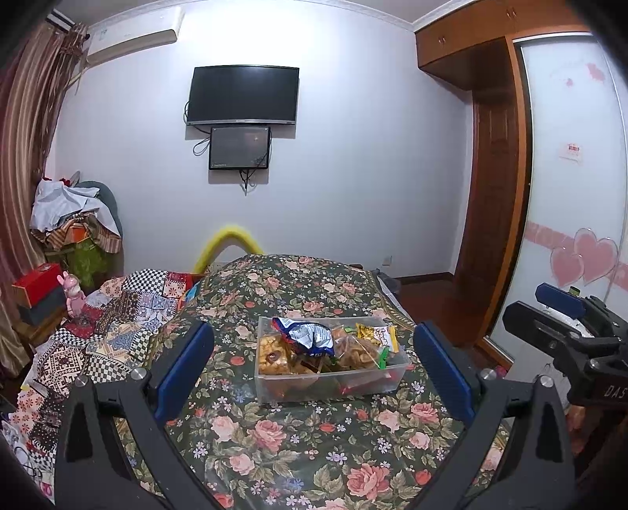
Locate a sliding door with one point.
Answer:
[569, 196]

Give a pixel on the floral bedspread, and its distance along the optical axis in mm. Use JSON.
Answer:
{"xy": [298, 439], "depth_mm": 272}

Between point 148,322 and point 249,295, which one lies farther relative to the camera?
point 148,322

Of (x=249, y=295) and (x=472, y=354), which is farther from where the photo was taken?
(x=472, y=354)

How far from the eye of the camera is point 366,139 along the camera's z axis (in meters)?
1.620

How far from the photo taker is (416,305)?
1.821 m

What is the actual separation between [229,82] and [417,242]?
1.968m

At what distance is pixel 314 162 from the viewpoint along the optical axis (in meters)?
1.590

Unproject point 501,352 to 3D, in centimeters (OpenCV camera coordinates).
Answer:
(110.7, 58.6, 102.3)

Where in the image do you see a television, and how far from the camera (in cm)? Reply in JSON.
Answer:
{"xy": [243, 96], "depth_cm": 125.1}

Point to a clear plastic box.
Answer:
(275, 387)

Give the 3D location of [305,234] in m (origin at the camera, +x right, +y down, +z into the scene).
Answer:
(-0.068, -0.138, 1.752)

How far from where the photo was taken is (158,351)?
420 mm

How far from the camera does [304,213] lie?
5.569 feet

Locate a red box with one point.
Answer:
(37, 283)

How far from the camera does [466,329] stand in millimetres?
1486

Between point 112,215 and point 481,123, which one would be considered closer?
point 112,215

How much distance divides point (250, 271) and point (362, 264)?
1.310 metres

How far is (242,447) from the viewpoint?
9.66 inches

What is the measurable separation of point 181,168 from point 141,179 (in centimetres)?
32.5

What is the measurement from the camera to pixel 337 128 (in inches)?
60.67

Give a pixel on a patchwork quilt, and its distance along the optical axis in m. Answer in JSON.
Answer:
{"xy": [118, 326], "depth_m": 0.639}

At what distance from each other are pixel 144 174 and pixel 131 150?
0.222m
